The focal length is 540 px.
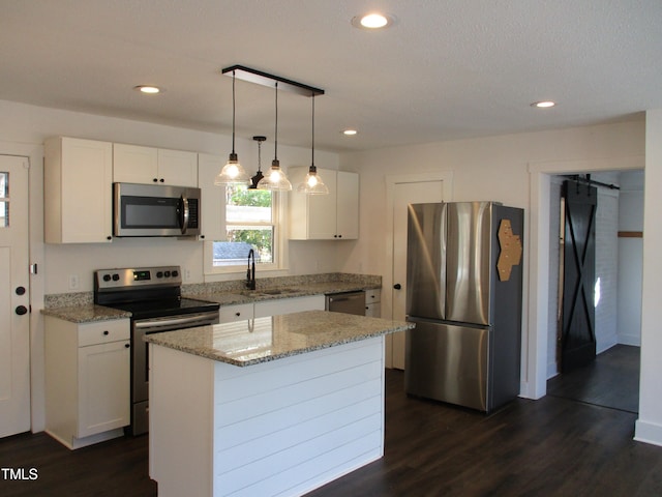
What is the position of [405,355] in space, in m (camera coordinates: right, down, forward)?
(0.68, 0.96, 4.85)

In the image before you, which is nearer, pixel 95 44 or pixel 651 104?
pixel 95 44

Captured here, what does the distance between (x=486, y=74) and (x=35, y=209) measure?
323 cm

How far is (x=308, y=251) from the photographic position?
19.6 ft

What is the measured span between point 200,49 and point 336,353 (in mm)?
1816

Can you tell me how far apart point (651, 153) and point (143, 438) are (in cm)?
411

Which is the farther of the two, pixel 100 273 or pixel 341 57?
pixel 100 273

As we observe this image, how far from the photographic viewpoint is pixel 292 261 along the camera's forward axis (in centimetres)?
580

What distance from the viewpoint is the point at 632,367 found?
5.96 meters

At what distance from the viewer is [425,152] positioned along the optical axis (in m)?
5.48

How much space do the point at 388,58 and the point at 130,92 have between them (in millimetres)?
1762

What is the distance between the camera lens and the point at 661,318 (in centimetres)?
377

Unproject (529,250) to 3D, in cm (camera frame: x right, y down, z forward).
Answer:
(176, 1, 478)

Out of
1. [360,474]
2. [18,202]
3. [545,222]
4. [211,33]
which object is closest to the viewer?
[211,33]

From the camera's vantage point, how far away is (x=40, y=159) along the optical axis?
12.9 ft

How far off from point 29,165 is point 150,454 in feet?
7.56

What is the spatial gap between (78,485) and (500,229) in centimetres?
350

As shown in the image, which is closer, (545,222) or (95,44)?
(95,44)

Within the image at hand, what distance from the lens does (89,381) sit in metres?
3.65

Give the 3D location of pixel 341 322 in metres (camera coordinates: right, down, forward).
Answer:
(0.07, 0.47, 3.42)

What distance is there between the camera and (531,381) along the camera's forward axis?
4.82m

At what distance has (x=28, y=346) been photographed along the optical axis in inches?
154

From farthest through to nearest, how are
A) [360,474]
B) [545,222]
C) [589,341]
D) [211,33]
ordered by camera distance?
[589,341]
[545,222]
[360,474]
[211,33]
